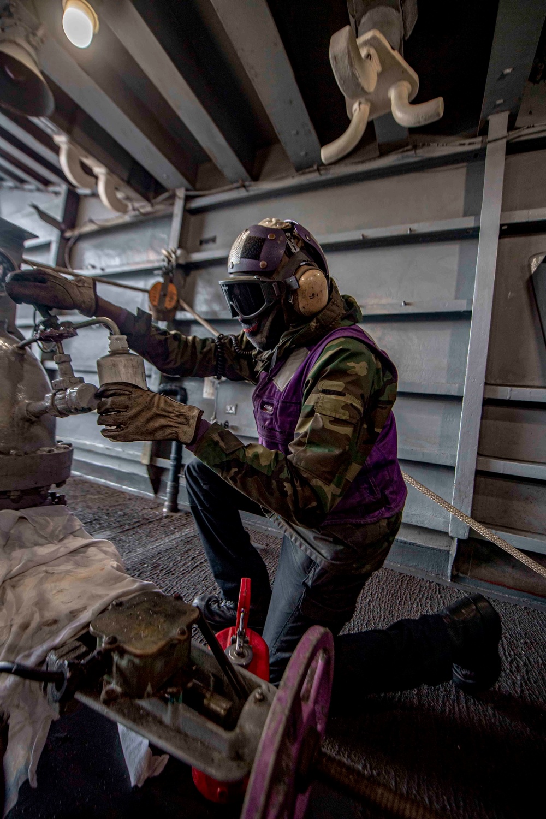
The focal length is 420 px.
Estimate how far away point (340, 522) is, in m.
1.01
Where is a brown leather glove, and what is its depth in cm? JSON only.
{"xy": [144, 415], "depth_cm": 87.2}
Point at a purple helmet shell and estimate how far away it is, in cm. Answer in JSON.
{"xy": [272, 247], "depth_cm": 107.9}
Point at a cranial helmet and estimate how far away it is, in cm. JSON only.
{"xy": [276, 270], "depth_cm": 109.1}
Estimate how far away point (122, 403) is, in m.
0.86
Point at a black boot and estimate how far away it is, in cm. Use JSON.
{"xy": [474, 643], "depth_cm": 101.4}
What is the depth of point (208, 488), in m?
1.32
